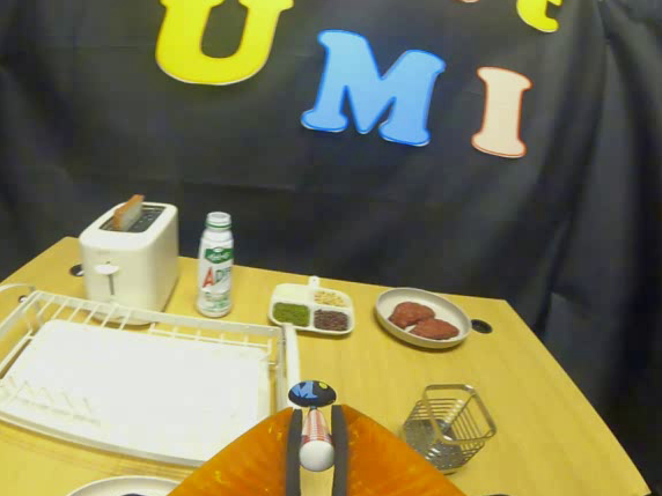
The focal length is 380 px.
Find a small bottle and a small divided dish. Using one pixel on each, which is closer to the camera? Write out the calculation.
Small bottle: pixel (213, 258), depth ≈ 54.6 cm
Small divided dish: pixel (310, 308), depth ≈ 69.1 cm
Comparison: 54.6 < 69.1
Answer: small bottle
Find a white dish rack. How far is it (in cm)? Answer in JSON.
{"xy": [152, 391], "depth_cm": 40.7}
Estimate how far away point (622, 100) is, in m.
0.780
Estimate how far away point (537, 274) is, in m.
1.067
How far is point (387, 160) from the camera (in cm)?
89.5
